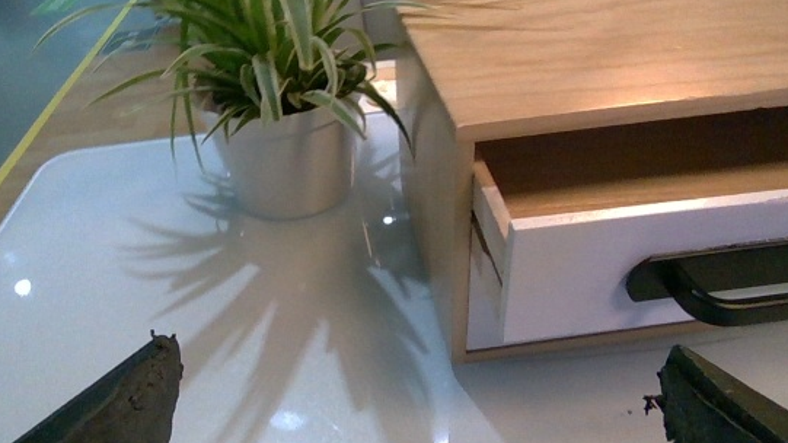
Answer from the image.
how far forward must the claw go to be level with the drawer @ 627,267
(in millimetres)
168
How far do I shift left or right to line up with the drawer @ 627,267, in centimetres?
right: 12.4
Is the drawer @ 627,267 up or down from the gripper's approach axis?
down
